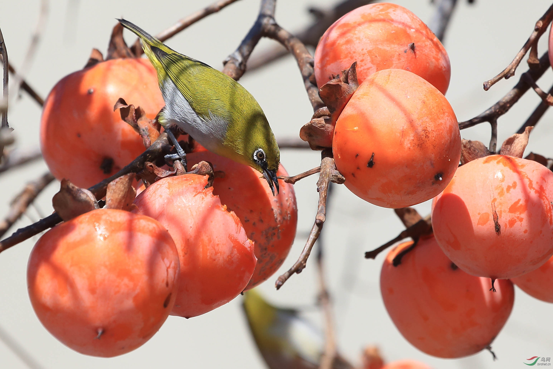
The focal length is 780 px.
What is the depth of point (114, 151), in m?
0.29
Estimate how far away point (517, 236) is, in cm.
23.9
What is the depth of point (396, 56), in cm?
25.5
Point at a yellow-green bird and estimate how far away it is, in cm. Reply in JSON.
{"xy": [212, 109], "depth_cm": 34.4}
